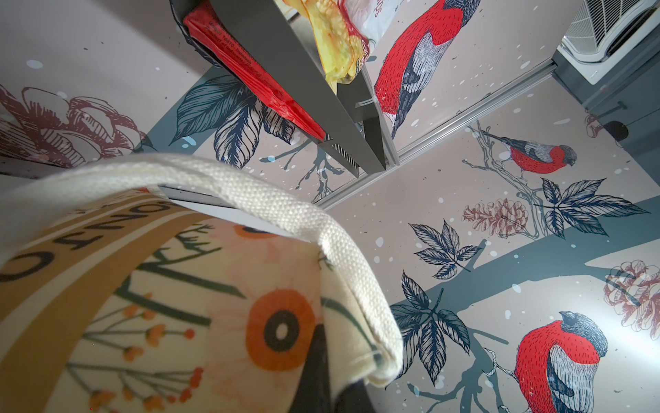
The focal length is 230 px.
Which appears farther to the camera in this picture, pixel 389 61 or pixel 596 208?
pixel 596 208

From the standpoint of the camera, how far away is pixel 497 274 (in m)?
0.71

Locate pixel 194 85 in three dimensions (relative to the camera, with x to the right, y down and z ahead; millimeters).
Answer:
(-200, -162, 345)

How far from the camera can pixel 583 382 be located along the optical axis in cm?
61.4

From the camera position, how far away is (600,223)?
2.065ft

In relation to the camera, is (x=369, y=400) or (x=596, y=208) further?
(x=596, y=208)

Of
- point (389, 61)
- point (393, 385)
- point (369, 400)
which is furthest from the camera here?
point (393, 385)

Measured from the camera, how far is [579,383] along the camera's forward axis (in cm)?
61.7

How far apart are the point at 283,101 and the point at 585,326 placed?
927mm

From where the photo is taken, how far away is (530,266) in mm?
683

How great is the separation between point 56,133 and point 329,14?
0.39 m

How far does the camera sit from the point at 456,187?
792mm

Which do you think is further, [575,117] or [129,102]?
[575,117]

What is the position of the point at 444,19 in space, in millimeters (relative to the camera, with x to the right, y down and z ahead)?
(221, -324, 440)

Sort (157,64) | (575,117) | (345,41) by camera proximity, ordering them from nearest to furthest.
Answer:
(345,41) < (157,64) < (575,117)

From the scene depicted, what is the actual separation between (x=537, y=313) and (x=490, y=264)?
0.530 feet

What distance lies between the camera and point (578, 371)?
0.62 m

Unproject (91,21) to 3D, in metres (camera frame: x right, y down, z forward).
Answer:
(-0.245, -0.174, 0.239)

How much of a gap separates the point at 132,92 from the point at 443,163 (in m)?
0.84

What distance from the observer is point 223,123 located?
1.405 feet

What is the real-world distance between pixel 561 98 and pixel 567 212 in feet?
1.07

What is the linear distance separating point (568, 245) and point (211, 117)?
950 mm

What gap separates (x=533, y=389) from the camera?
654mm
